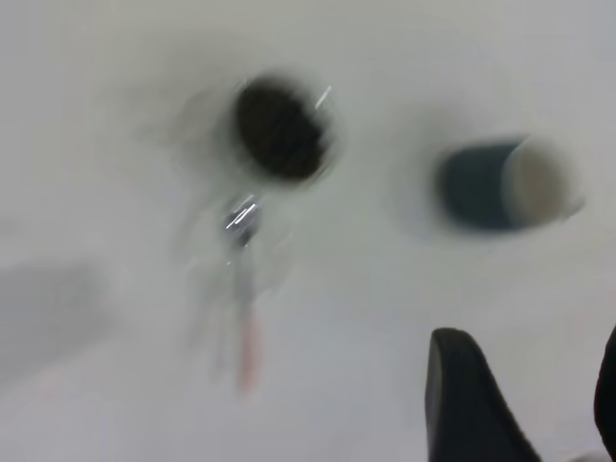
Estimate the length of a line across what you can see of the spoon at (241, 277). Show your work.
Physical size ≈ 14.9 cm
Edge pixels: (241, 388), (242, 199)
Size in pixels = √((242 − 241)² + (388 − 199)²) = 189 px
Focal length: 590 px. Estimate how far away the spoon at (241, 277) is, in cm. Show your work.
Distance = focal length × physical size / size in pixels = 590 × 14.9 / 189 = 46.5 cm
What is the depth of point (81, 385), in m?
0.413
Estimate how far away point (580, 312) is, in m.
0.637
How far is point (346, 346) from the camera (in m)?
0.507
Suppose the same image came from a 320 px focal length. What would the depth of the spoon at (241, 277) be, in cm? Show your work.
Distance = focal length × physical size / size in pixels = 320 × 14.9 / 189 = 25.2 cm
